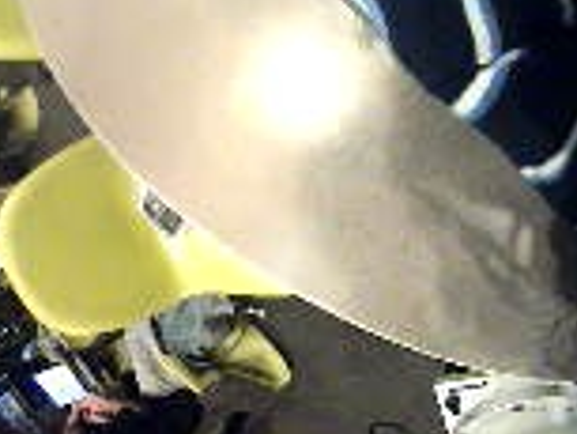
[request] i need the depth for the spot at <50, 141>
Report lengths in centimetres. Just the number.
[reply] 175.7
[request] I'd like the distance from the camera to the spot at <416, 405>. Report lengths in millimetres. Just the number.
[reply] 1232
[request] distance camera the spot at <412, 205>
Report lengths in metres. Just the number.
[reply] 0.098
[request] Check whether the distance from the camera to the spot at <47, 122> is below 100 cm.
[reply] No.
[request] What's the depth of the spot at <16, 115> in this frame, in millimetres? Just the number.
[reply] 1582
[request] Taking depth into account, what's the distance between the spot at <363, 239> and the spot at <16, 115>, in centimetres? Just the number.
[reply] 284.9
